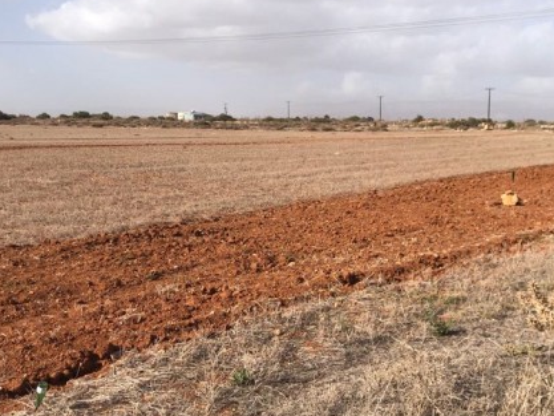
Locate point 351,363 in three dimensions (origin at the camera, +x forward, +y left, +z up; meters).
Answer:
(6.07, -0.66, -1.38)

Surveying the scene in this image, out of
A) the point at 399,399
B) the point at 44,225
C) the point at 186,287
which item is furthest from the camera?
the point at 44,225

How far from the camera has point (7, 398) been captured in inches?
219

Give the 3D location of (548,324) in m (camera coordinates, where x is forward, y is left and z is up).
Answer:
(6.88, -2.72, -1.17)

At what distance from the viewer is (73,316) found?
789 cm

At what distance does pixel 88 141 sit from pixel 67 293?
155 ft

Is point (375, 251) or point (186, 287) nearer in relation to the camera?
point (186, 287)

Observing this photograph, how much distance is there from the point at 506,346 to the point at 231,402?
278 cm

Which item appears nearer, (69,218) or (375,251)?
(375,251)

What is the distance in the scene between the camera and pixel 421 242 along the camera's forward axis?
43.4 feet

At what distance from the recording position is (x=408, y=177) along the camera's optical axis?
27318 millimetres

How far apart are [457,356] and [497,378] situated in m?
0.53

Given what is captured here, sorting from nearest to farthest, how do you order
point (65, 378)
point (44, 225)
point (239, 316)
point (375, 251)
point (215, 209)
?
1. point (65, 378)
2. point (239, 316)
3. point (375, 251)
4. point (44, 225)
5. point (215, 209)

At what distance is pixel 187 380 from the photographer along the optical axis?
5.66 meters

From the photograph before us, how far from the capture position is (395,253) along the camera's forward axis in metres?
12.0

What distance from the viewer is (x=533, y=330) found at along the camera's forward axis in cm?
698

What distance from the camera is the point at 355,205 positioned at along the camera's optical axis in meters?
18.7

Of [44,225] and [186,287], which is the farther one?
[44,225]

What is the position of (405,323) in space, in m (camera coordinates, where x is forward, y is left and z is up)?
(7.24, -1.36, -1.22)

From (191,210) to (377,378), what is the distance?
1202 centimetres

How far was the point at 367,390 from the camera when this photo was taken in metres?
5.13

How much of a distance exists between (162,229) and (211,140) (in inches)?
1926

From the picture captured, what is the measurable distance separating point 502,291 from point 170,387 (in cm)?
474
